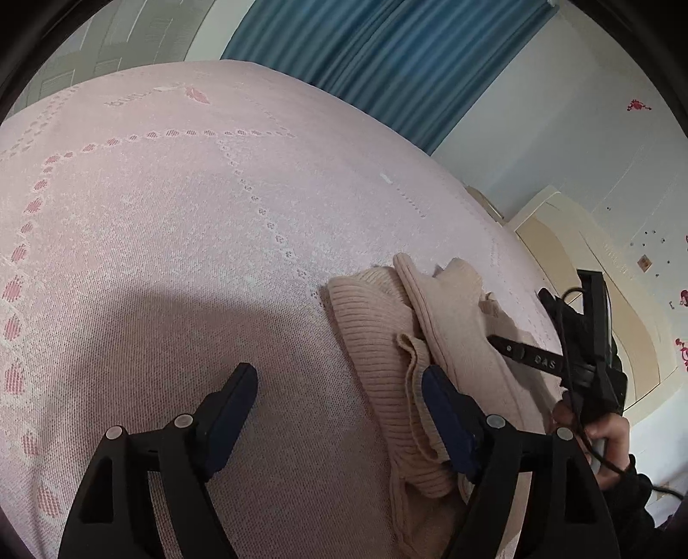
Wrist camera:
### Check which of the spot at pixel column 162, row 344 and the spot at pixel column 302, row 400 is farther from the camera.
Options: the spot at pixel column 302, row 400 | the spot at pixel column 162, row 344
the spot at pixel column 302, row 400

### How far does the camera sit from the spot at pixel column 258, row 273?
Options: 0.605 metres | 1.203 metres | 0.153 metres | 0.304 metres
0.153 metres

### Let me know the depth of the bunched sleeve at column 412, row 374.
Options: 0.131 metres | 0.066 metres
0.131 metres

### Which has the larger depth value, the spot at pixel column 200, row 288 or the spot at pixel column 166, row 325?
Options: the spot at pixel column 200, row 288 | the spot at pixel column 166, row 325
the spot at pixel column 200, row 288

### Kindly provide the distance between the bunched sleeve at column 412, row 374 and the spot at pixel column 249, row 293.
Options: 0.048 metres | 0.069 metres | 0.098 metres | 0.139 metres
0.098 metres

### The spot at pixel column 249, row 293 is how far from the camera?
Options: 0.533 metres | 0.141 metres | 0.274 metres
0.141 metres

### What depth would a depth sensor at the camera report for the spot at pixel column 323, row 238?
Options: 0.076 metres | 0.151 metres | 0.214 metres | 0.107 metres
0.214 metres

